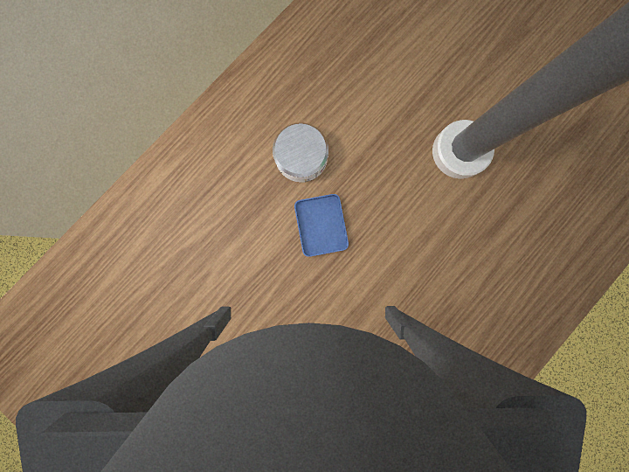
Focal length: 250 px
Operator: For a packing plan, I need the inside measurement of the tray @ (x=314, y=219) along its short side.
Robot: 6.9cm.
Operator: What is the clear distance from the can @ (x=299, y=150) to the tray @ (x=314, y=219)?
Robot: 2.8cm.
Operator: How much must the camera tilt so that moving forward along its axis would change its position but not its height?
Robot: 86 degrees.
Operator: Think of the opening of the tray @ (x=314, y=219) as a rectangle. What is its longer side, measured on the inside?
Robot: 8.7cm.
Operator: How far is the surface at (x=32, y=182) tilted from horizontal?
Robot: 90 degrees.
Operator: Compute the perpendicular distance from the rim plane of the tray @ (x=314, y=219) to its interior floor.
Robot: 0.9cm.
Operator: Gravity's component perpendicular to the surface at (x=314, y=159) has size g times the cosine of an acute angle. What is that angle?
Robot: 0 degrees.
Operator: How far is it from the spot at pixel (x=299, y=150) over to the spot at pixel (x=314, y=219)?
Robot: 10.7cm.
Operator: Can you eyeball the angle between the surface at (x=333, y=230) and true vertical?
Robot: 90 degrees.
